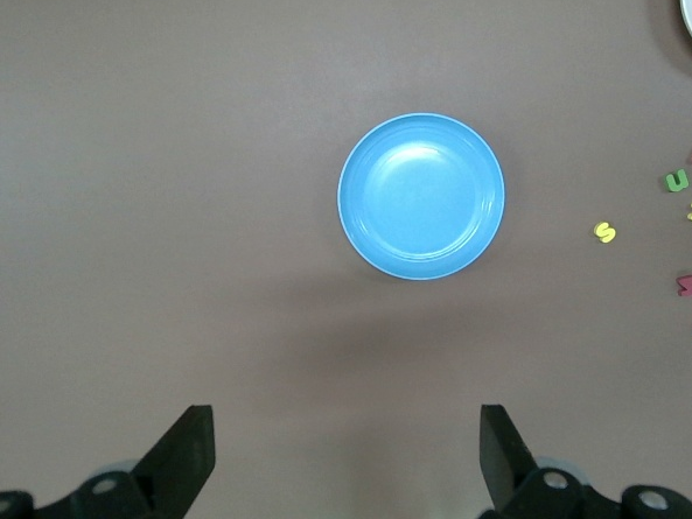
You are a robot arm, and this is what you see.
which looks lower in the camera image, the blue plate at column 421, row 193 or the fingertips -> the fingertips
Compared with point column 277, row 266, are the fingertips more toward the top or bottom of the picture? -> bottom
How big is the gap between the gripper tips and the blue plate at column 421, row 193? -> 41 cm
